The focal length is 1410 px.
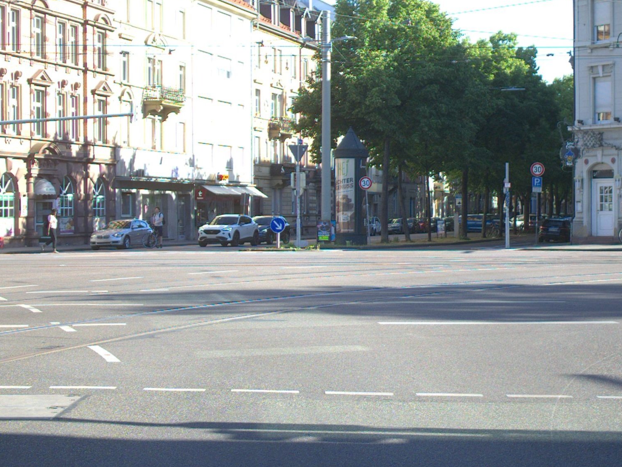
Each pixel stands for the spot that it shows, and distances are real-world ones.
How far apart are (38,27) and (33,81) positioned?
8.86ft

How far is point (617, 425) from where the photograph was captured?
9.69 metres

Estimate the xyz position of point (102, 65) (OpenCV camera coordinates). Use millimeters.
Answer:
(-10846, -8701, 73715)

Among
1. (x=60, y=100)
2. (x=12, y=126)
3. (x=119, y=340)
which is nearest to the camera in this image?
(x=119, y=340)

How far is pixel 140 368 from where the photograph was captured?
12.3 meters

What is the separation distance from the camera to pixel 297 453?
8465 millimetres

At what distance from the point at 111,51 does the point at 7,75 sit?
1124 centimetres

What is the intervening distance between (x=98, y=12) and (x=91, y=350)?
61.8 metres

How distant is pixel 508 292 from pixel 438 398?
38.9 ft

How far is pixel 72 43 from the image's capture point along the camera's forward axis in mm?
71315

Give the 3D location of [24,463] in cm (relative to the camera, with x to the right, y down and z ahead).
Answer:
(-162, 129, 799)

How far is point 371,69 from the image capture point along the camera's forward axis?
67.3m

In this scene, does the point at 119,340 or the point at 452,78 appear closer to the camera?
the point at 119,340

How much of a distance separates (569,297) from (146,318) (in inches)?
286

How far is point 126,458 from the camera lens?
8.21 m

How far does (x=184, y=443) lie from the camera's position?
872 cm

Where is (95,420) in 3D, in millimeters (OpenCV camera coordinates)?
(-1424, 1226, 9344)

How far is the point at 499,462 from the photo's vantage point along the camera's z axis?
8.32 meters

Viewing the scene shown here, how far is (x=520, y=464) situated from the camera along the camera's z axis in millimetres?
8223

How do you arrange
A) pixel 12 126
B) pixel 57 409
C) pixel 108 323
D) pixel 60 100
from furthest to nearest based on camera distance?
pixel 60 100 → pixel 12 126 → pixel 108 323 → pixel 57 409

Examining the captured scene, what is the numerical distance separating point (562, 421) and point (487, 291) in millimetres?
12945

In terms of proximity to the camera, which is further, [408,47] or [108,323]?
[408,47]

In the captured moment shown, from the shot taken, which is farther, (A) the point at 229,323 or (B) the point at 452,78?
(B) the point at 452,78
